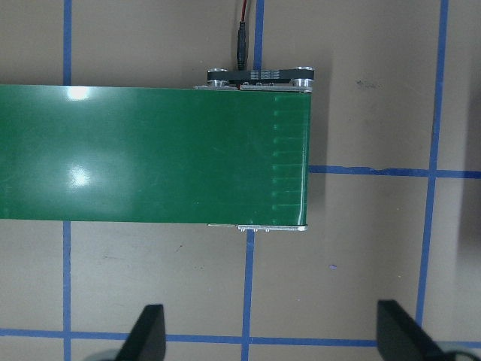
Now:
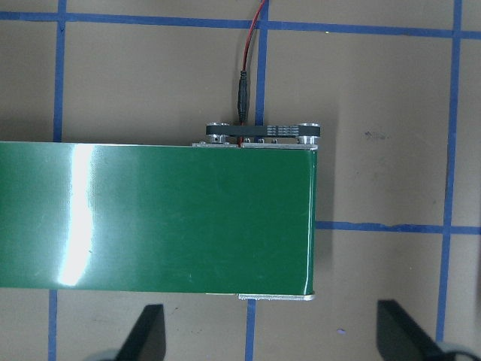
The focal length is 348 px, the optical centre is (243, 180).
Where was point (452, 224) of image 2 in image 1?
[438, 168]
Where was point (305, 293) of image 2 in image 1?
[299, 224]
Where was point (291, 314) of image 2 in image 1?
[286, 252]
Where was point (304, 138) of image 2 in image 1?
[299, 80]
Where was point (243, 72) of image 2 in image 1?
[241, 23]
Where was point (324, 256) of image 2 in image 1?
[317, 197]
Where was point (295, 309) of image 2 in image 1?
[290, 247]
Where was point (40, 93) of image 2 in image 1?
[50, 44]
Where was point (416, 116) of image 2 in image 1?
[405, 66]
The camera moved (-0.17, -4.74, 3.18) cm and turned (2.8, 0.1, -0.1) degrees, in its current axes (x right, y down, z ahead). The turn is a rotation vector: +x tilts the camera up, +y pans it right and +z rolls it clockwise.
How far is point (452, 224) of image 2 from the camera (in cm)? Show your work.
In image 1: (438, 168)
Lens distortion: small
Without the rotation = (438, 168) rotated by (-2.8, -0.1, 0.1) degrees = (437, 185)
Shift in y = 185 - 224 = -39 px
Pixels from centre = 185 - 180 = 5 px
Depth = (focal length * move down - pixels from centre * move ahead) / shift = (348 * (-4.74) - 5 * 3.18) / (-39) = (-1649.52 - 15.9) / (-39) = -1665.42 / (-39) = 42.7 cm
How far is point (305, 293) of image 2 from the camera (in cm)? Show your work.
In image 1: (299, 224)
Lens distortion: small
Without the rotation = (299, 224) rotated by (-2.8, -0.1, 0.1) degrees = (299, 241)
Shift in y = 241 - 293 = -52 px
Pixels from centre = 241 - 180 = 61 px
Depth = (focal length * move down - pixels from centre * move ahead) / shift = (348 * (-4.74) - 61 * 3.18) / (-52) = (-1649.52 - 193.98) / (-52) = -1843.5 / (-52) = 35.5 cm
